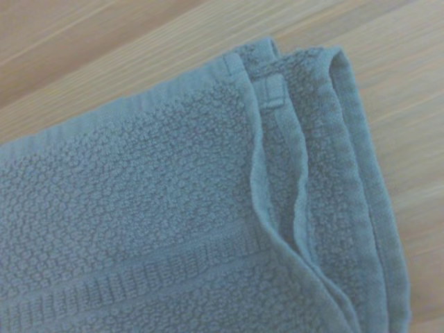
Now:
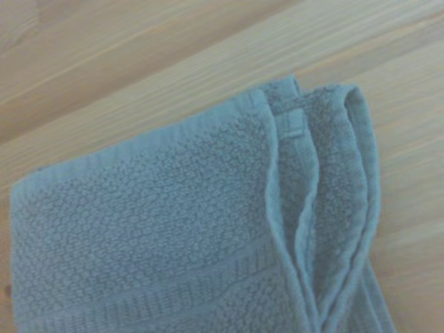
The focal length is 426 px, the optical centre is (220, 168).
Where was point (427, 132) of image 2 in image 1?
[415, 93]
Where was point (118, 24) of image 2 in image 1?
out of view
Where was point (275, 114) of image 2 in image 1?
[252, 81]
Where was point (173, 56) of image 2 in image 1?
[147, 24]
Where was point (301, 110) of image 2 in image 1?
[280, 76]
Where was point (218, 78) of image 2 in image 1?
[195, 45]
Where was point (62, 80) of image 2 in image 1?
[31, 55]
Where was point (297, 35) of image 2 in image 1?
out of view
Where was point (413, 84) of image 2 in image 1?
[399, 42]
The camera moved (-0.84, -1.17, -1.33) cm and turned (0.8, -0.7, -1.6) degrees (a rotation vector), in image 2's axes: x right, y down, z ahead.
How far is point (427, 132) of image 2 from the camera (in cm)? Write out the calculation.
In image 1: (415, 93)
Lens distortion: small
With the camera's turn undone = (415, 93) rotated by (-0.8, 0.7, 1.6) degrees = (423, 104)
Disparity in y = 104 - 132 = -28 px
Pixels from centre = 104 - 168 = -64 px
Depth = (focal length * move down - pixels from centre * move ahead) / disparity = (426 * (-1.17) - (-64) * (-1.33)) / (-28) = (-498.42 - 85.12) / (-28) = -583.54 / (-28) = 20.8 cm
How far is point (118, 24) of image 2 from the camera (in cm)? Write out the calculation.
In image 1: out of view, so can't triangulate
Depth by eye ~ 27.8 cm
